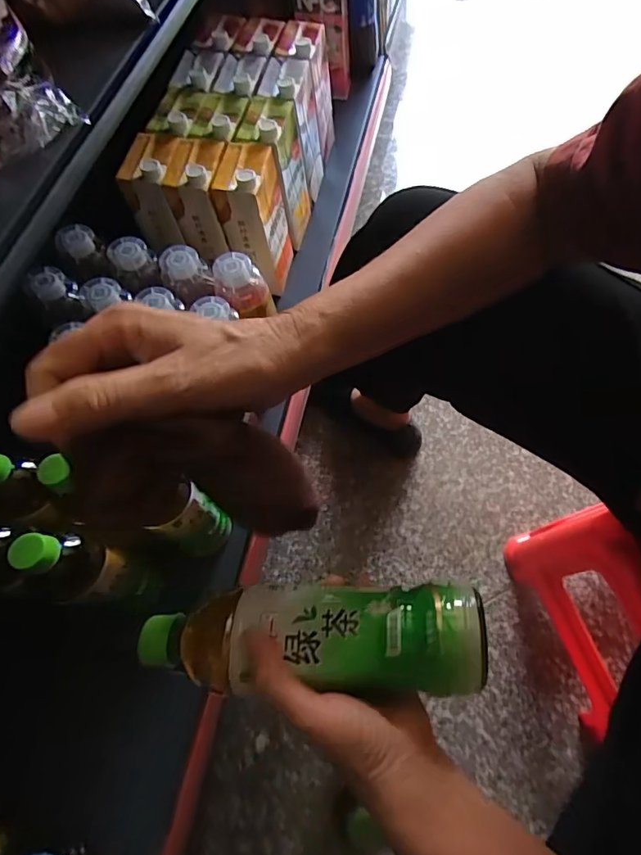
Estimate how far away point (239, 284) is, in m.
0.571
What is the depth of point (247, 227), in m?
0.676
